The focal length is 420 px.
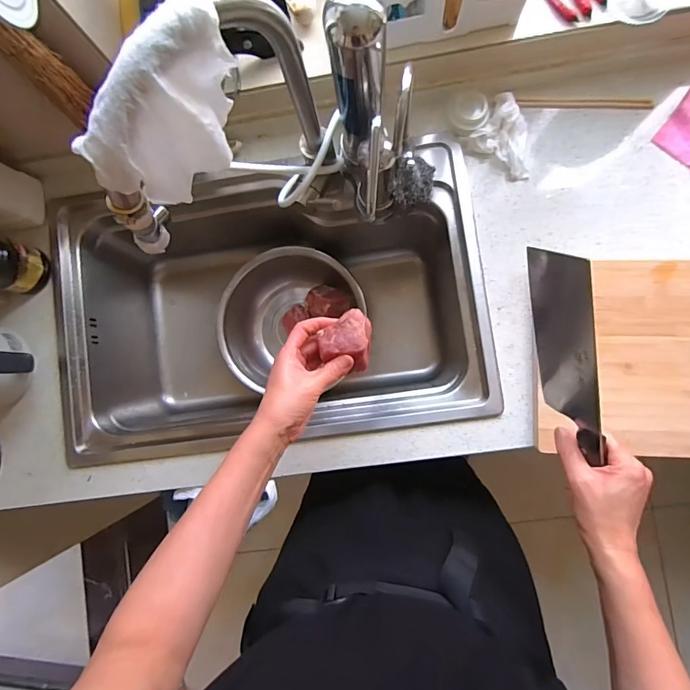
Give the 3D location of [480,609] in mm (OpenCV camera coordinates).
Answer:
(134, 261, 419)

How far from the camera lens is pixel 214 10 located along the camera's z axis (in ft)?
0.960

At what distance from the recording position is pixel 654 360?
1.936 feet

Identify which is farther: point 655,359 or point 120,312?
point 120,312

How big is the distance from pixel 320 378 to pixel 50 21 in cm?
46.4

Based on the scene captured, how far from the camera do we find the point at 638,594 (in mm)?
367

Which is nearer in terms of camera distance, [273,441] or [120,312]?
[273,441]

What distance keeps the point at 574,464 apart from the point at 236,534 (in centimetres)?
33.3

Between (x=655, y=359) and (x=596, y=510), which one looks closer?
(x=596, y=510)

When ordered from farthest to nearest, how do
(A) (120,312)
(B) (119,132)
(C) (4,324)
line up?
(A) (120,312) > (C) (4,324) > (B) (119,132)

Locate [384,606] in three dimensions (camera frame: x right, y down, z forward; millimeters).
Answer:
(35, 227, 370)

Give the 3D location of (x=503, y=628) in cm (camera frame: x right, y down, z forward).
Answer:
(15.5, 27.7, 41.4)

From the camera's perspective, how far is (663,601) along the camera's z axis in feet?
4.502

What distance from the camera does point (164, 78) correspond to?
303 mm

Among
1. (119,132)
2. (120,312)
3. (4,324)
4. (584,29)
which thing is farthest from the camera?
(120,312)

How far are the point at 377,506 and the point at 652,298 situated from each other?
476 mm

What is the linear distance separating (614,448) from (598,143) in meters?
0.472

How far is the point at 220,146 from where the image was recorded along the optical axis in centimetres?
36.3

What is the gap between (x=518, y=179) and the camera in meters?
0.631

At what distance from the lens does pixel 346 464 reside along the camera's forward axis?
24.63 inches

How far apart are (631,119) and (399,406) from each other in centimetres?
54.8

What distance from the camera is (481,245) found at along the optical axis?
63.4cm
